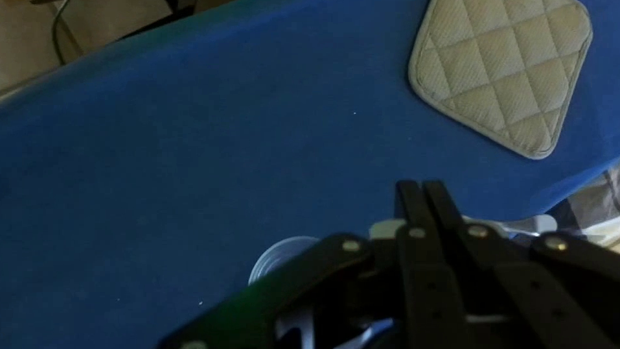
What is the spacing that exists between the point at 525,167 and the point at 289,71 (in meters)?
0.292

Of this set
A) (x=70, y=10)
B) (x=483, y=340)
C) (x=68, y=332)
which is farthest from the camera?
(x=70, y=10)

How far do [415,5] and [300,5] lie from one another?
0.130m

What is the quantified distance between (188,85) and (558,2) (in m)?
0.442

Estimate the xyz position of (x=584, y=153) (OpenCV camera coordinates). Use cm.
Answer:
(33.4, -2.6, 56.1)

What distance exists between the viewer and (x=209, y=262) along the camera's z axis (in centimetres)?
42.4

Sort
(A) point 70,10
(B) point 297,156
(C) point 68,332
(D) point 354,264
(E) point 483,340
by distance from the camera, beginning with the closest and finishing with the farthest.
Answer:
1. (E) point 483,340
2. (D) point 354,264
3. (C) point 68,332
4. (B) point 297,156
5. (A) point 70,10

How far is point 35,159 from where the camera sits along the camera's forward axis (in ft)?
1.259

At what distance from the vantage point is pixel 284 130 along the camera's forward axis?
0.450 metres

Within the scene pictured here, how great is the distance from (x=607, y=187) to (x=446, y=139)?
1.889ft

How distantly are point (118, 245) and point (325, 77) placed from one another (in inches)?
9.38

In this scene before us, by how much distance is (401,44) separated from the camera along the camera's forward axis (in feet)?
1.613

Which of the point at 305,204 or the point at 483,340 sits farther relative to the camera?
the point at 305,204

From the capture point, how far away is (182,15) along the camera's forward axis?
106.1cm

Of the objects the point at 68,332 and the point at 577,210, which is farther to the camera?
the point at 577,210

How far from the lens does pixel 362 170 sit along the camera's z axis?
474 millimetres

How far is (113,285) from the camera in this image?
0.399 m

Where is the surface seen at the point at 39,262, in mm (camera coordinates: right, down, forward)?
(-208, 67, 383)

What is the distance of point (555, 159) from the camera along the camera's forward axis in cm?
54.7

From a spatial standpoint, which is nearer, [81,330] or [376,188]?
[81,330]

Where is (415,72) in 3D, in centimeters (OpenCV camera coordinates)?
(11.1, -10.6, 48.8)

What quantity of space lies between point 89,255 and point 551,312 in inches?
14.96

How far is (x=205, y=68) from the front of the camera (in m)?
0.427
